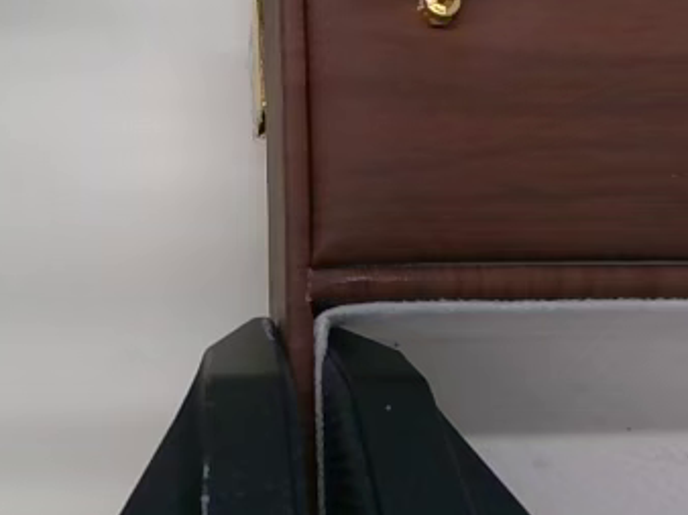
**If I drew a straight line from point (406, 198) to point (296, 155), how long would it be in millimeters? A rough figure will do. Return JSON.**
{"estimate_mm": 14}

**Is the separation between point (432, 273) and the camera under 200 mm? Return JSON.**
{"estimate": true}

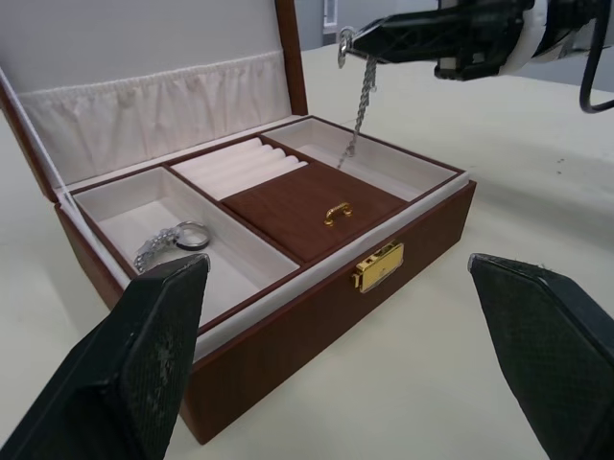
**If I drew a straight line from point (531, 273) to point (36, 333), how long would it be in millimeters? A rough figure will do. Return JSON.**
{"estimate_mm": 258}

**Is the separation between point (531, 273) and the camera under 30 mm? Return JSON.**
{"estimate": false}

